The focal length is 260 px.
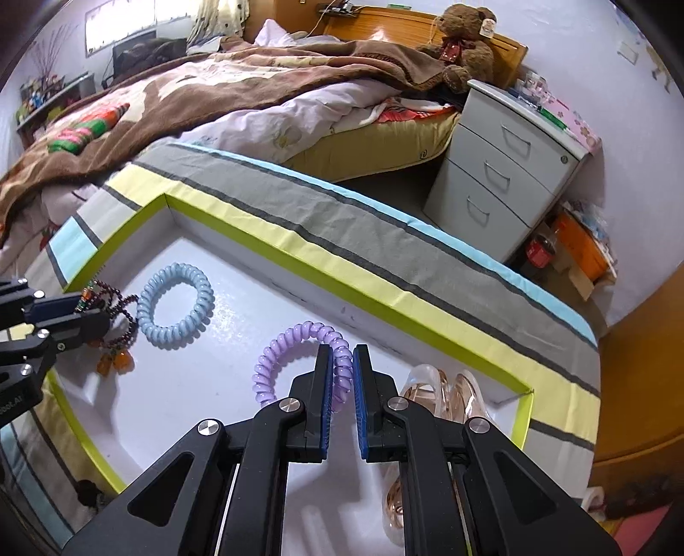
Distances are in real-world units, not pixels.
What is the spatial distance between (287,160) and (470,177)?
59.0 cm

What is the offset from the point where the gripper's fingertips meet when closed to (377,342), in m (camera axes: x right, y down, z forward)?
(0.020, -0.005, 0.016)

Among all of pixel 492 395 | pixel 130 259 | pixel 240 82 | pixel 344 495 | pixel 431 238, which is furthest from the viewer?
pixel 240 82

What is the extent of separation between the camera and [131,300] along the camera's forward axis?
0.442 feet

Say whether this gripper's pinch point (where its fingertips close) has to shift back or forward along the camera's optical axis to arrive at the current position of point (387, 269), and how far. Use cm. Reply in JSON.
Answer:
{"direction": "forward", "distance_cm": 5.1}

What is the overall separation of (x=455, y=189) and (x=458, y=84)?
380 mm

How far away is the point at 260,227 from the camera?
0.608 ft

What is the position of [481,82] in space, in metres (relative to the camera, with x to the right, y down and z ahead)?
(0.437, -0.635, 0.539)

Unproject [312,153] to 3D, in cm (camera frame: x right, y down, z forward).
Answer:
(-6.4, -30.9, 55.2)

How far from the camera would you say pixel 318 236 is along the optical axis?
0.187 m

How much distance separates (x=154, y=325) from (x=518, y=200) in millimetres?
864

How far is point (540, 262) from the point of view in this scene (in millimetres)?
717

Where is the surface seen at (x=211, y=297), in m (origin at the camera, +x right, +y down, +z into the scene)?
(-0.078, 0.006, 0.146)

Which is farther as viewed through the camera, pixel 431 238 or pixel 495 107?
pixel 495 107

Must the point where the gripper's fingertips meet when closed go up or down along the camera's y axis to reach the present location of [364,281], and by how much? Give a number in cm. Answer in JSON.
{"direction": "up", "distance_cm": 4.0}

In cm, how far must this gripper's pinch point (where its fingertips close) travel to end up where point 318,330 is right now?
1.9

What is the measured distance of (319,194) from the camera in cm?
21.2

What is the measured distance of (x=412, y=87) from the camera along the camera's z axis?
63.3 cm

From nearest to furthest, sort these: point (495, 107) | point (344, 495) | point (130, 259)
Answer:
point (344, 495), point (130, 259), point (495, 107)

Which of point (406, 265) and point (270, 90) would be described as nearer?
point (406, 265)

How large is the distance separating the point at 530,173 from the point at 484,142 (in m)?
0.173

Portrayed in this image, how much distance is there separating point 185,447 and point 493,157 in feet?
2.881

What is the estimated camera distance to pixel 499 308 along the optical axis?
0.572 ft

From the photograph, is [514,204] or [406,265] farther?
[514,204]

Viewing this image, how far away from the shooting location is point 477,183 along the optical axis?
28.42 inches

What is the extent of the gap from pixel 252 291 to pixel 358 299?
0.217 feet

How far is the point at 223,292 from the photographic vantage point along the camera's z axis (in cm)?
15.2
